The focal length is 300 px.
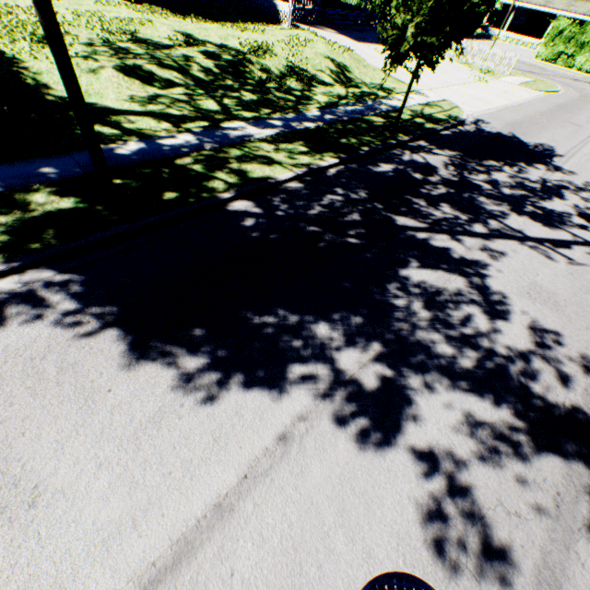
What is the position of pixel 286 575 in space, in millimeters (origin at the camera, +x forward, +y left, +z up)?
(2658, 79, -2529)

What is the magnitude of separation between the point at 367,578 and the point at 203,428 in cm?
213

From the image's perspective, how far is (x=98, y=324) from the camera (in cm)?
405

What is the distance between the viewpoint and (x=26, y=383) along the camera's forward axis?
3.42m

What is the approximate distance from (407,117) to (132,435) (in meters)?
13.7

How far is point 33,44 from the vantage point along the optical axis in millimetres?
9500

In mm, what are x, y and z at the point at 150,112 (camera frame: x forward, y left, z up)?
(8781, 4295, 5447)

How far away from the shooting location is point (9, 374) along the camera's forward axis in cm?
346

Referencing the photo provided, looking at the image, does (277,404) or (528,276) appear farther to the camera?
(528,276)

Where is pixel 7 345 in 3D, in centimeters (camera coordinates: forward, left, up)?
(369, 359, -63)

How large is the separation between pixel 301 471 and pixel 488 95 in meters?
21.8

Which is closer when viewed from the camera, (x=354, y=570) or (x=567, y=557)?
(x=354, y=570)

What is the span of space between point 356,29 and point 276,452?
27.8 meters

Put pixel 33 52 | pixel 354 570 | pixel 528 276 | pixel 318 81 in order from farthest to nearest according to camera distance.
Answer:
pixel 318 81
pixel 33 52
pixel 528 276
pixel 354 570

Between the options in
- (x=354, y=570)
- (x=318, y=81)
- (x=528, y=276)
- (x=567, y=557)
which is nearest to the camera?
(x=354, y=570)

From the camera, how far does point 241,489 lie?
303 centimetres

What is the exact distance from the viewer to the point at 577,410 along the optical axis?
13.7 feet

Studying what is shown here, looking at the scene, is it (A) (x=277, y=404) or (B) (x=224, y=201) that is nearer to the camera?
(A) (x=277, y=404)

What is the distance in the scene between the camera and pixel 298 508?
299cm

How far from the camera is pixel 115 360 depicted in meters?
3.75

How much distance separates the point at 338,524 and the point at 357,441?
2.75ft

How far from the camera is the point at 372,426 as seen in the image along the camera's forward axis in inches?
143

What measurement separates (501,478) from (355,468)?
1.76 metres
